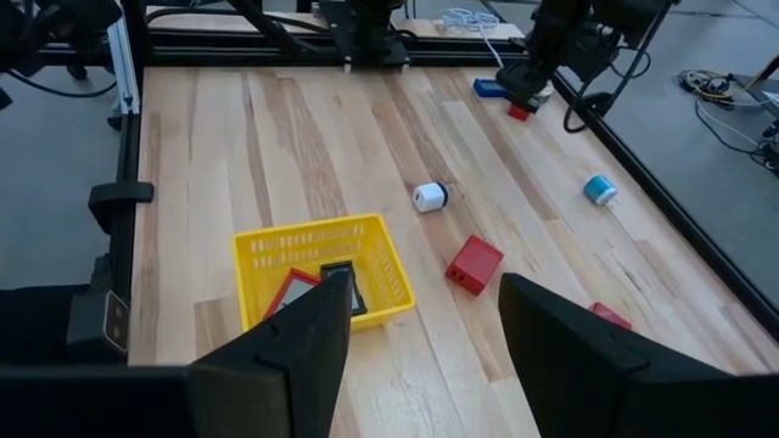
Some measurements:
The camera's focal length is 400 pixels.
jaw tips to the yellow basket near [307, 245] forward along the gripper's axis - 0.284 meters
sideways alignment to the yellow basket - 0.099 meters to the left
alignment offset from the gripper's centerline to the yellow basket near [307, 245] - 0.099 meters to the left; 0.113 meters down
